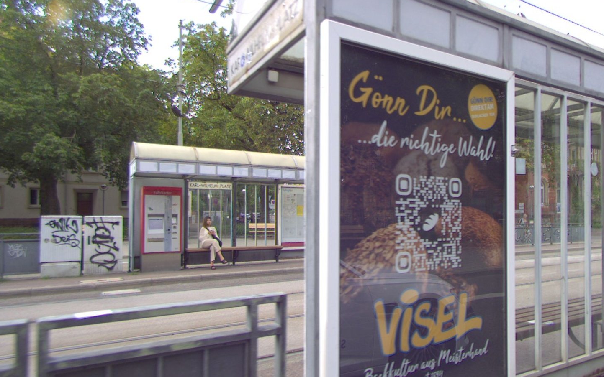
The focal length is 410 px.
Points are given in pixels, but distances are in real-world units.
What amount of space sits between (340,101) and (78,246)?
9802mm

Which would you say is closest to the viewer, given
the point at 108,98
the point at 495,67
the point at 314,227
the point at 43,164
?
the point at 314,227

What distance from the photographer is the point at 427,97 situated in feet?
6.85

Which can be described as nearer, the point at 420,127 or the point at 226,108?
the point at 420,127

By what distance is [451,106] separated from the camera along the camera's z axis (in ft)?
7.22

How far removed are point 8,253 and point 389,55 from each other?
33.5 ft

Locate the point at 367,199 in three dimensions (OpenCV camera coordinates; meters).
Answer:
(0.32, 0.05, 1.98)

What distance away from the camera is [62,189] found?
36.8m

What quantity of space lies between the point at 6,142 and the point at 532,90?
851 inches

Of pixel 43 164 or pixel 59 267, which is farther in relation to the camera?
pixel 43 164

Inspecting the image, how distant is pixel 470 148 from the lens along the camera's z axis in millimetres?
2269

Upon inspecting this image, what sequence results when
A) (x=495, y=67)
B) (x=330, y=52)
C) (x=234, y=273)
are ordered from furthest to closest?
(x=234, y=273), (x=495, y=67), (x=330, y=52)

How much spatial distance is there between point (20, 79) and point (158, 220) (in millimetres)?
14953

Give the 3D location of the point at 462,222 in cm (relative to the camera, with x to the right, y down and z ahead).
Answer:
(92, 19, 229)

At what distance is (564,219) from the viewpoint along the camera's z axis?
270cm

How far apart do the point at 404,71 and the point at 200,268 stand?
796 centimetres

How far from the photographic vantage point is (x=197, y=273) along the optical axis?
9.07 metres

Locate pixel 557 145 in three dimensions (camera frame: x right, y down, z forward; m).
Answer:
(1.75, -0.29, 2.71)

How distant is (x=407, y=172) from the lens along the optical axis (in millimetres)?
2098

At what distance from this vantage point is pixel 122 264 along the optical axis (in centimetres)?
1055

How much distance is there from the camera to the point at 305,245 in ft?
41.5

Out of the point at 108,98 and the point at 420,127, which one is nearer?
the point at 420,127

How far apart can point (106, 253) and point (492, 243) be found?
31.1 ft
